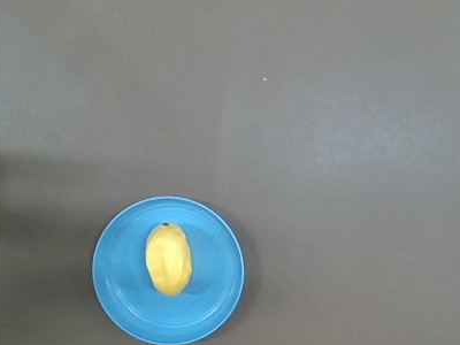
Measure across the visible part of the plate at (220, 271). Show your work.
True span: about 19.8 cm
Edge pixels: (92, 271), (244, 271)
Span in pixels = 244 - 92 = 152 px
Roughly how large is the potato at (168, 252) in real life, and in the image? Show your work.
True span: about 8.8 cm
Edge pixels: (168, 223), (168, 294)
Span in pixels = 294 - 223 = 71 px
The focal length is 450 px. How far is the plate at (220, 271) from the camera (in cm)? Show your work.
Depth = focal length * true span / span in pixels = 450 * 19.8 / 152 = 58.6 cm
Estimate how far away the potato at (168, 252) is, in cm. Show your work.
Depth = focal length * true span / span in pixels = 450 * 8.8 / 71 = 55.8 cm
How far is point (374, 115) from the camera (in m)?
0.598
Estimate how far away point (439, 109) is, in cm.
60.0
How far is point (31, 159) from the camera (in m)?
0.588
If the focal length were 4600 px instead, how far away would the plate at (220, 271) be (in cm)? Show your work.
Depth = focal length * true span / span in pixels = 4600 * 19.8 / 152 = 599.2 cm
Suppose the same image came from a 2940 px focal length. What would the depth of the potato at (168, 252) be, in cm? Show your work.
Depth = focal length * true span / span in pixels = 2940 * 8.8 / 71 = 364.4 cm
